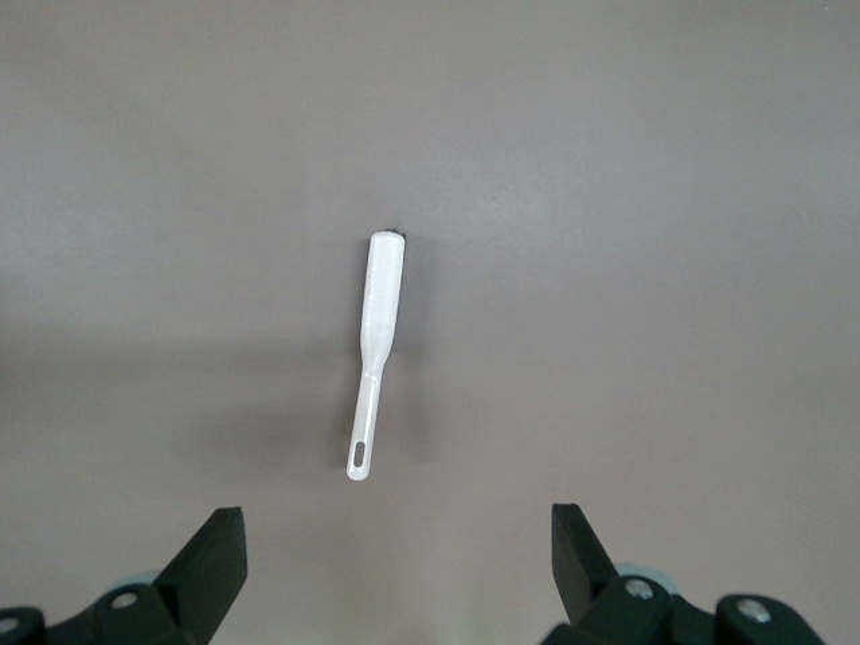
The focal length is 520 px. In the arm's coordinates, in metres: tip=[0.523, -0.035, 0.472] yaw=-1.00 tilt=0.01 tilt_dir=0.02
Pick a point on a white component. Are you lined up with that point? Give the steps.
White component: at (386, 245)
Where the gripper would land: (417, 333)
Offset right in the image ≈ -0.034 m
Offset up in the image ≈ 0.105 m
Image right, in the arm's axes = (cos(yaw), sin(yaw)) = (cos(-1.00), sin(-1.00)) = (0.540, -0.841)
Image up, in the arm's axes = (-sin(yaw), cos(yaw)) = (0.841, 0.540)
Move = offset right × image right + offset up × image up = -0.034 × (0.540, -0.841) + 0.105 × (0.841, 0.540) = (0.070, 0.085) m
Goal = tip + move = (0.523, -0.035) + (0.070, 0.085) = (0.593, 0.050) m
Length of the move = √(0.070² + 0.085²) = 0.110 m
Lined up (within 0.02 m)? 0.110 ≥ 0.02, so no
